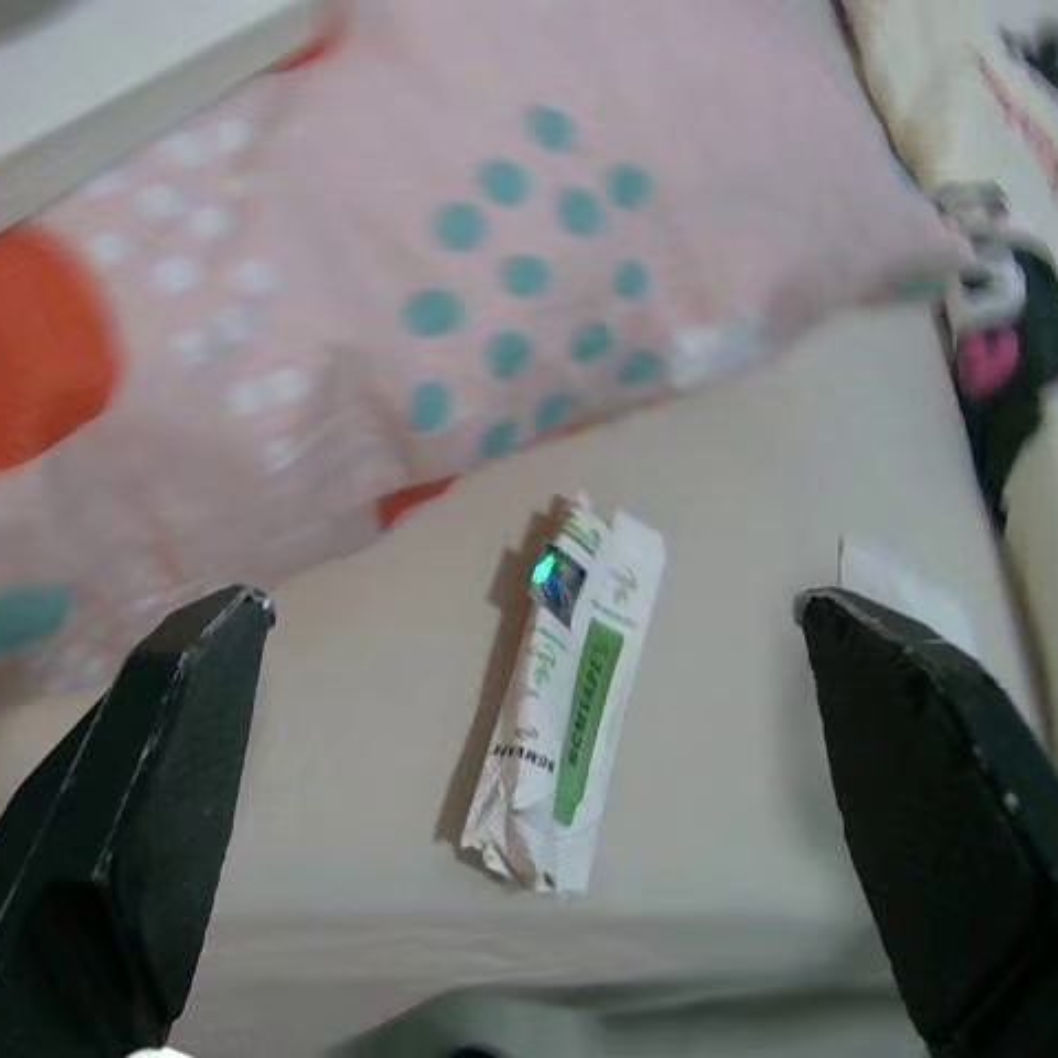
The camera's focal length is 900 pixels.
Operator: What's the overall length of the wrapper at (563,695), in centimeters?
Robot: 15.7
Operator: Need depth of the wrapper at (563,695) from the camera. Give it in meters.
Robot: 0.335
